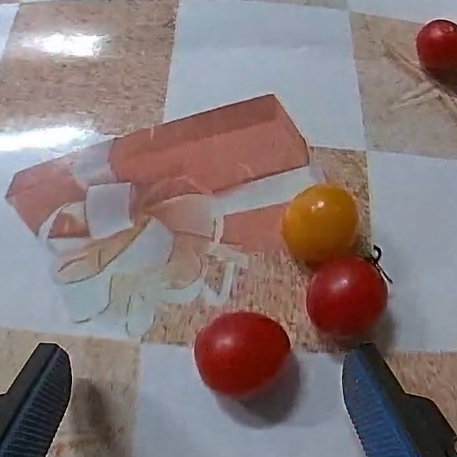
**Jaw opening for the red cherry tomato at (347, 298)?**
2.1 centimeters

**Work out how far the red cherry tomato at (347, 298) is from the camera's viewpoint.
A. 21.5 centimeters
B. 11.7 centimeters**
B

